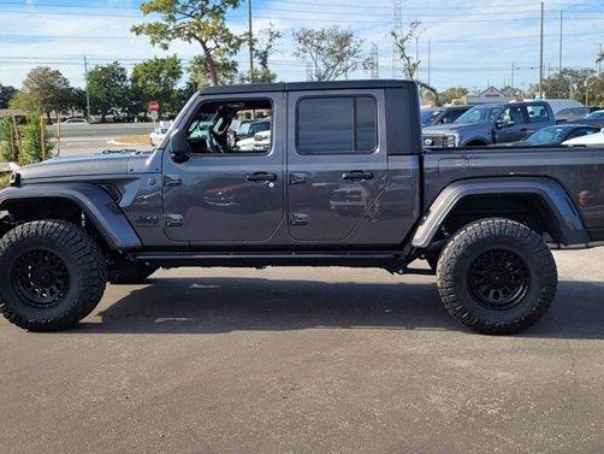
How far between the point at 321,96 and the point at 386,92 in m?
0.53

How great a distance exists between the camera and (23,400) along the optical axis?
13.7 ft

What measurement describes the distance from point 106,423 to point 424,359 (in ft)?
7.11

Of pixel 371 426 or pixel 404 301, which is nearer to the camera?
pixel 371 426

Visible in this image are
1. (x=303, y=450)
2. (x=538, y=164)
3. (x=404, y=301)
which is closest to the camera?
(x=303, y=450)

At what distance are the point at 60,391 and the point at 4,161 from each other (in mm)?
22455

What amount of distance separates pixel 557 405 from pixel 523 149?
7.09 ft

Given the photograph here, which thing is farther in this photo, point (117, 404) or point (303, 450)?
point (117, 404)

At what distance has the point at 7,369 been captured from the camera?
15.5ft

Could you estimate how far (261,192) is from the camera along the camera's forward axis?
17.6ft

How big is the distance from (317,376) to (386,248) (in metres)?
1.42

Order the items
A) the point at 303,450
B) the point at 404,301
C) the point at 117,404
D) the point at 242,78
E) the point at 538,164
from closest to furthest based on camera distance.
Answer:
1. the point at 303,450
2. the point at 117,404
3. the point at 538,164
4. the point at 404,301
5. the point at 242,78

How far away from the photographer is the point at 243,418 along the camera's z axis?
3.84m

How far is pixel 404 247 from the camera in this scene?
17.7 ft

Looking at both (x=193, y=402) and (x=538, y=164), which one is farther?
(x=538, y=164)

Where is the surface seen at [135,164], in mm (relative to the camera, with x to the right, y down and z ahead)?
(-1374, -517, 5547)

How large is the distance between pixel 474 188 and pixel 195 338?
246 cm

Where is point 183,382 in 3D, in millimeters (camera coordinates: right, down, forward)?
(-773, 1013, 4397)

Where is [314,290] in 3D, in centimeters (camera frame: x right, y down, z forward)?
(13, 64, 673)

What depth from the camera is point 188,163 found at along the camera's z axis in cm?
546

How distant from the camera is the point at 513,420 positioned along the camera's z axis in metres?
3.73

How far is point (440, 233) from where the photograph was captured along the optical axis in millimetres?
5470

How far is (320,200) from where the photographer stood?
209 inches
